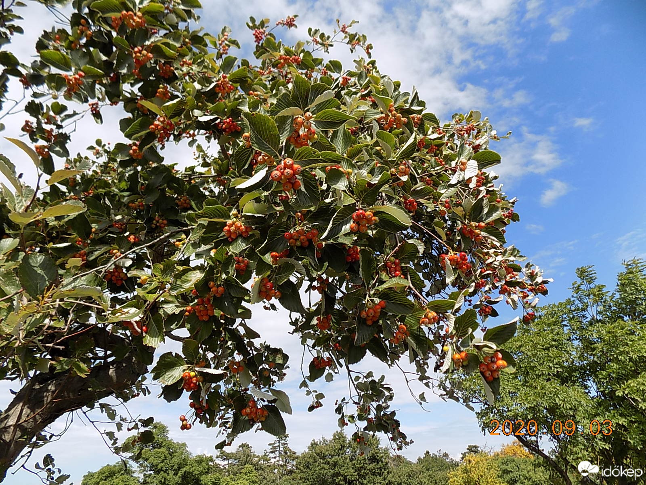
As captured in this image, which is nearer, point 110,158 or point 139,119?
point 139,119

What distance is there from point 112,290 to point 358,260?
6.77ft

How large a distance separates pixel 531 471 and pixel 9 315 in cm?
2148

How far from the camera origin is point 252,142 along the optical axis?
1.42 m

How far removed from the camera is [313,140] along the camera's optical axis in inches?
61.9

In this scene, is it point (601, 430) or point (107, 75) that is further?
point (601, 430)

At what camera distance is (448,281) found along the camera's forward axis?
6.07 ft

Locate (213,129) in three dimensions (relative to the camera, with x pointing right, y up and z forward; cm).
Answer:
(-73, 75, 249)

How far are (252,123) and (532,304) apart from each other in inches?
82.4

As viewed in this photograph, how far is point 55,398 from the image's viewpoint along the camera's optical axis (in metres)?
2.68

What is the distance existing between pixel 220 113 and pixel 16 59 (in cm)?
163

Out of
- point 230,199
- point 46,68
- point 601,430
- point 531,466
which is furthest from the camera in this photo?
point 531,466

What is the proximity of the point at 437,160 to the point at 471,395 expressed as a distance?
401 inches

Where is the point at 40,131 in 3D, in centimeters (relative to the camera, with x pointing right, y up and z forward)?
(-200, 78, 264)

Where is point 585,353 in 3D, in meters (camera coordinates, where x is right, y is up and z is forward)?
(8.29, -3.49, 11.75)

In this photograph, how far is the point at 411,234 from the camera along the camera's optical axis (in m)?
2.49

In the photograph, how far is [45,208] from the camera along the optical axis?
2621 mm

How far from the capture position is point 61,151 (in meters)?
2.60

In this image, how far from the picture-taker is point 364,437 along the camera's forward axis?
2939mm

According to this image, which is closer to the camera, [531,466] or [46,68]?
[46,68]

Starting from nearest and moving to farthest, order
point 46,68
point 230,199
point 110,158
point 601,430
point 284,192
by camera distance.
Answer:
point 284,192
point 230,199
point 46,68
point 110,158
point 601,430

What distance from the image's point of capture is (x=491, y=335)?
1.37m

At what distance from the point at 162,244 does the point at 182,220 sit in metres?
0.24
